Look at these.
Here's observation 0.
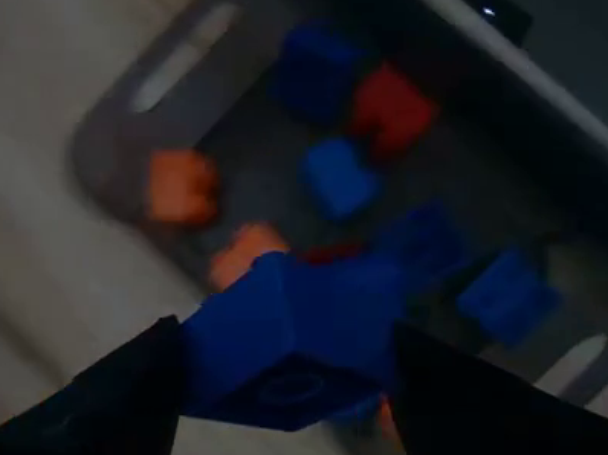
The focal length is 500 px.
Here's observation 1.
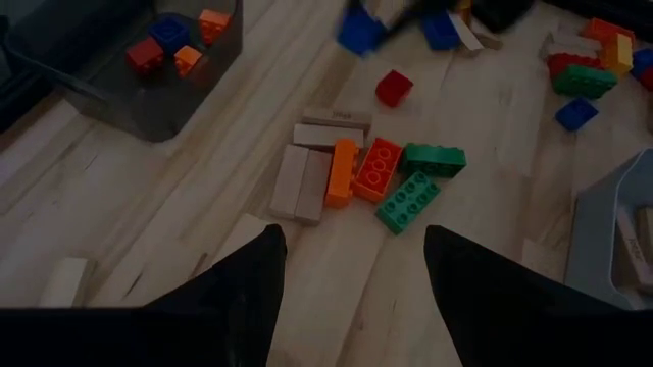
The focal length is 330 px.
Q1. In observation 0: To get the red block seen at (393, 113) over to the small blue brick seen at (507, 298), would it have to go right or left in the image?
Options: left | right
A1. right

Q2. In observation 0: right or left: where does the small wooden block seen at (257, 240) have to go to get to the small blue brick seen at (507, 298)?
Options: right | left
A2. right

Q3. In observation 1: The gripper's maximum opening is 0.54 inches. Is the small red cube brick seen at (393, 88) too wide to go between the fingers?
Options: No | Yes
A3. Yes

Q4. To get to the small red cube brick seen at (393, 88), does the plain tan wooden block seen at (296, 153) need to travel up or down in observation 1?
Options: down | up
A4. up

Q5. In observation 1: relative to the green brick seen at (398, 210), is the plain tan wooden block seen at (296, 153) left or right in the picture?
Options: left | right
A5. left

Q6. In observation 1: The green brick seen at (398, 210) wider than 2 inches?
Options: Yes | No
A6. No

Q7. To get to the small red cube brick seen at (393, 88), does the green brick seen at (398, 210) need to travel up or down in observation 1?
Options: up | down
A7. up

